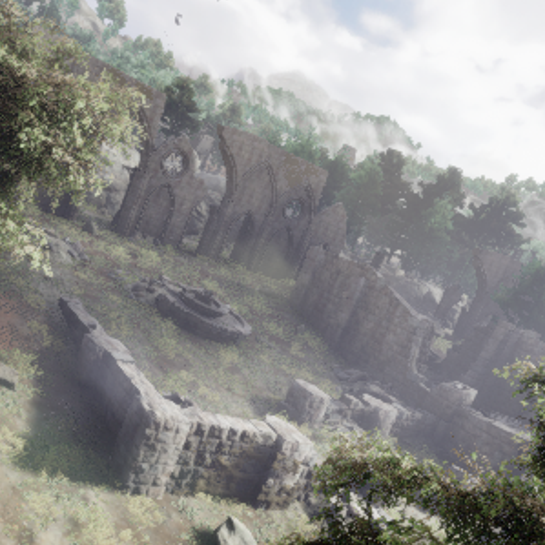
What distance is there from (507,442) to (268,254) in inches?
977

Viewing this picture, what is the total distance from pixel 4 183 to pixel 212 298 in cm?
1867

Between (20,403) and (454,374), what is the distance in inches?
1316

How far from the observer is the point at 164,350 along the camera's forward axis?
982 inches

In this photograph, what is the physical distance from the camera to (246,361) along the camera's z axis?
28878 mm

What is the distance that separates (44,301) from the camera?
22681 mm

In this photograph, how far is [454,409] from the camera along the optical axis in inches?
1227

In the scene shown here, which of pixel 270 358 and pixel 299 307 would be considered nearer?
pixel 270 358

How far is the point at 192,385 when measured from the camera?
23.5 meters

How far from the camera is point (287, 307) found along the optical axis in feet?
139

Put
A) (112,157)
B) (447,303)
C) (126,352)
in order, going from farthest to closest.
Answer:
(447,303) → (112,157) → (126,352)

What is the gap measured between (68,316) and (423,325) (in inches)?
822

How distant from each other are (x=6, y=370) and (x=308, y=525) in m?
10.5

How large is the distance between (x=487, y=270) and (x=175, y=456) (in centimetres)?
4887

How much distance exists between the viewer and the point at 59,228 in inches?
1316

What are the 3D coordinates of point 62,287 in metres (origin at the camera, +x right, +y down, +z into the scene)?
(-9.63, 0.67, 25.65)

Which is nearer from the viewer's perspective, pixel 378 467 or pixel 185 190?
pixel 378 467

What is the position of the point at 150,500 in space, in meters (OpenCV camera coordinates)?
(-3.36, 6.20, 15.15)

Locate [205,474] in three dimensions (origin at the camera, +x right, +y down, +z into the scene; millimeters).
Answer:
(-2052, 5997, 16725)

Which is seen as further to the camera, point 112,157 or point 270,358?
point 112,157

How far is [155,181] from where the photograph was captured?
132 feet

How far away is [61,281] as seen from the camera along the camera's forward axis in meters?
25.9

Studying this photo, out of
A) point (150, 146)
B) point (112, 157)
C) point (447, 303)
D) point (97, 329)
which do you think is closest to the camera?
point (97, 329)
